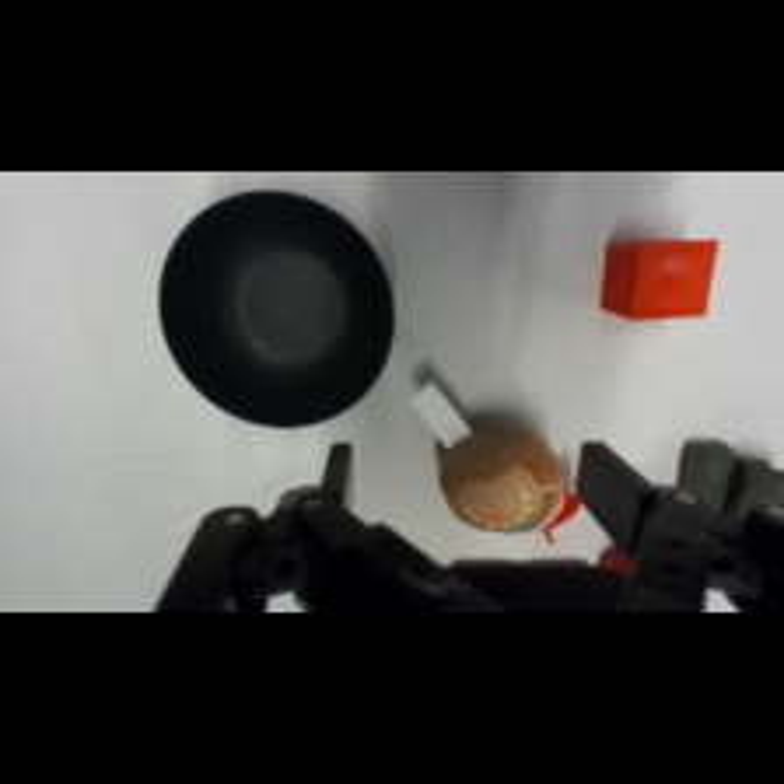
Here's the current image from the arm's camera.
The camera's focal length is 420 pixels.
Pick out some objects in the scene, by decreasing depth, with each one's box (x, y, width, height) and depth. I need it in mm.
1. black bowl: [161, 192, 235, 235]; 372 mm
2. white block: [413, 385, 59, 63]; 361 mm
3. red box: [602, 242, 116, 80]; 313 mm

